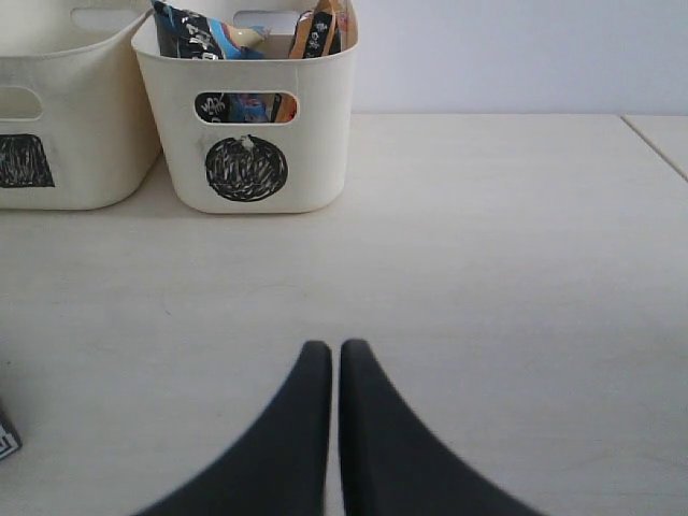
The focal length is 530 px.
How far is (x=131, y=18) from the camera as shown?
605 mm

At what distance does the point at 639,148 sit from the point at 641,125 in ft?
0.233

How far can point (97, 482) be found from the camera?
27.4 cm

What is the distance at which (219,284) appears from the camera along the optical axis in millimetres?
401

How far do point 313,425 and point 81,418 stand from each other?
277 millimetres

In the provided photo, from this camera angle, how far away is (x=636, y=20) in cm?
60.1

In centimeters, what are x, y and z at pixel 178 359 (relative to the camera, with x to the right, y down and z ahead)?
(-10.5, 7.9, 34.1)

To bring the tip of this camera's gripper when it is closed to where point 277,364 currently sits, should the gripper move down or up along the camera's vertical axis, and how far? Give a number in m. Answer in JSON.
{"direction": "down", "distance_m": 0.050}

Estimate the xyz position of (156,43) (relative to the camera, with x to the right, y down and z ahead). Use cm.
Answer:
(-16.2, -16.8, 46.6)

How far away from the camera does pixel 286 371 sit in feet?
1.096

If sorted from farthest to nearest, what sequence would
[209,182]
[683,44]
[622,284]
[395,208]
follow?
[683,44] → [395,208] → [209,182] → [622,284]

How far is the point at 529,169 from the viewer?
0.552 meters

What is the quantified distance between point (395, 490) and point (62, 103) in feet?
1.405

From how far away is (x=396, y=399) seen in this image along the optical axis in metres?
0.090

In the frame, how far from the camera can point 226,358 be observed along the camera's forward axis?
342 mm

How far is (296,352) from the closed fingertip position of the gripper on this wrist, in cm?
23.3

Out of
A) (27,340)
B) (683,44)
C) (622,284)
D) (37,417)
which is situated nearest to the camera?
(37,417)

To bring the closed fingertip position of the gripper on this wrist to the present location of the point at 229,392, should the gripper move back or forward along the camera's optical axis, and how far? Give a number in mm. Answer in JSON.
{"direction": "forward", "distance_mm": 200}

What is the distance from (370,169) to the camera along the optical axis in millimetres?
550

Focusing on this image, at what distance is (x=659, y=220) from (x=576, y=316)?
0.169 metres

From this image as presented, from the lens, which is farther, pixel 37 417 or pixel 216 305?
pixel 216 305

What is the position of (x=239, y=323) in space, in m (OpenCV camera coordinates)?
(-0.072, 0.060, 0.369)

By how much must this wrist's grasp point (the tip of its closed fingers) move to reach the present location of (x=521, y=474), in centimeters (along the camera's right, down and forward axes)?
(9.5, 9.3, 16.0)

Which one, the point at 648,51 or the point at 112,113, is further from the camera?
the point at 648,51

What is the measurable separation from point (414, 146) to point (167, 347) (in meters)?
0.357

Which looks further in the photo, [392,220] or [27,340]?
[392,220]

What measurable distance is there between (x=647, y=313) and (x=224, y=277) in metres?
0.310
